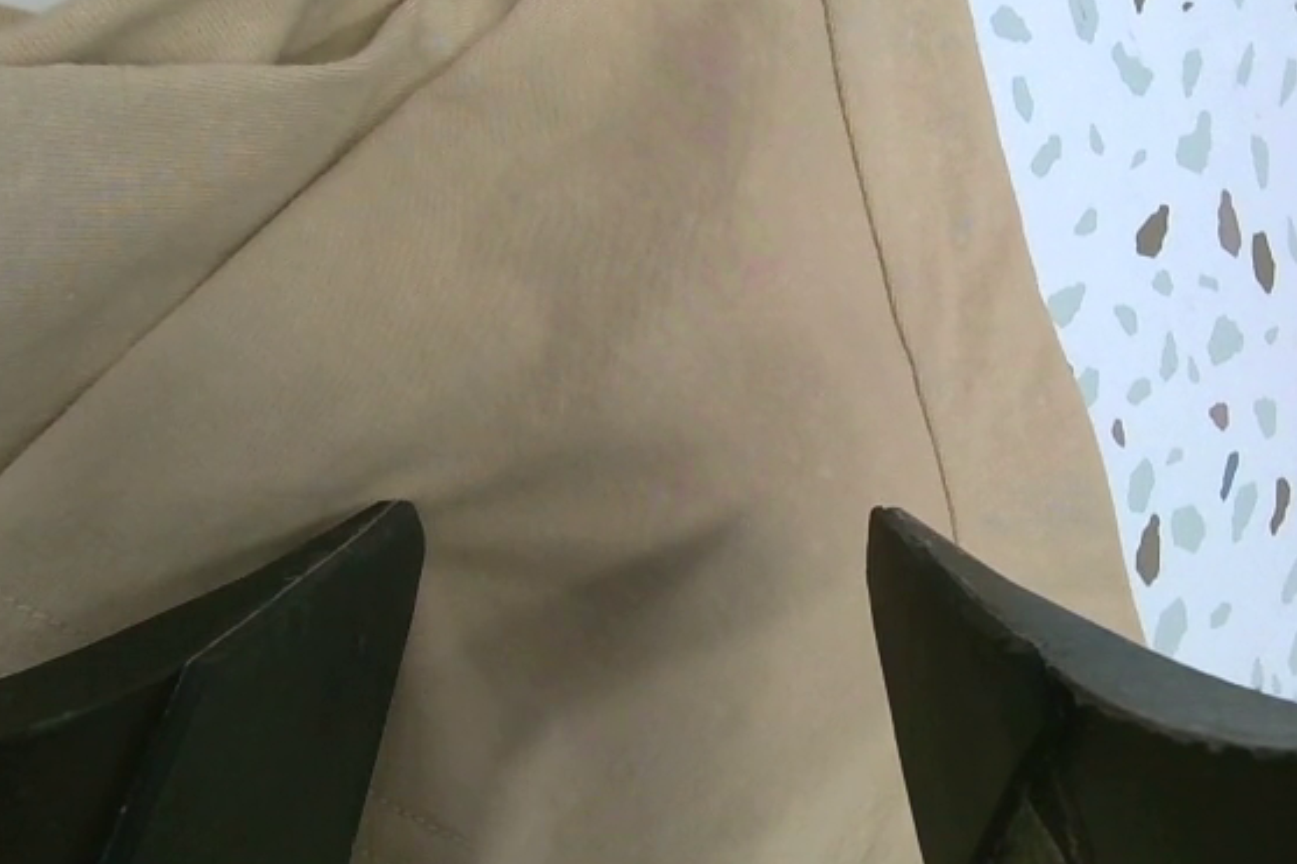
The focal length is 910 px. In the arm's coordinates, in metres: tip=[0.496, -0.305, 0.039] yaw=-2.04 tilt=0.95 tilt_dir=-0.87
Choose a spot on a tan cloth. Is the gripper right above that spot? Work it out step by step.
Tan cloth: at (532, 180)
Spot straight below the gripper: (603, 513)
Offset right in the picture: about -0.013 m
Offset up in the picture: about 0.057 m
Picture right, in the arm's axes = (cos(yaw), sin(yaw)) = (cos(-2.04), sin(-2.04)) = (-0.452, -0.892)
Picture up, in the arm's axes = (-sin(yaw), cos(yaw)) = (0.892, -0.452)
Move = offset right * picture right + offset up * picture up = -0.013 * (-0.452, -0.892) + 0.057 * (0.892, -0.452) = (0.057, -0.014) m
Target = tip + move = (0.496, -0.305) + (0.057, -0.014) = (0.553, -0.319) m
Distance to move = sqrt(0.057^2 + (-0.014)^2) = 0.059 m
Lined up (within 0.02 m)? 0.059 >= 0.02, so no
